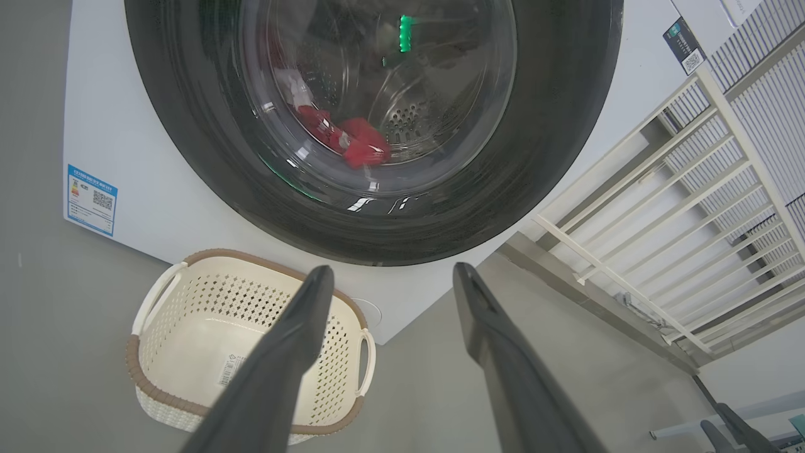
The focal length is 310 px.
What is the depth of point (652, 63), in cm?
31.9
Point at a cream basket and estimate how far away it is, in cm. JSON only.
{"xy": [216, 301], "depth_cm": 50.0}
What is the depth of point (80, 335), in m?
0.384
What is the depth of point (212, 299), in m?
0.497
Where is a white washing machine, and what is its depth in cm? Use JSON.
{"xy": [454, 89], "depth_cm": 39.3}
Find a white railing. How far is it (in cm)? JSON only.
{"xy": [675, 263], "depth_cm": 157.9}
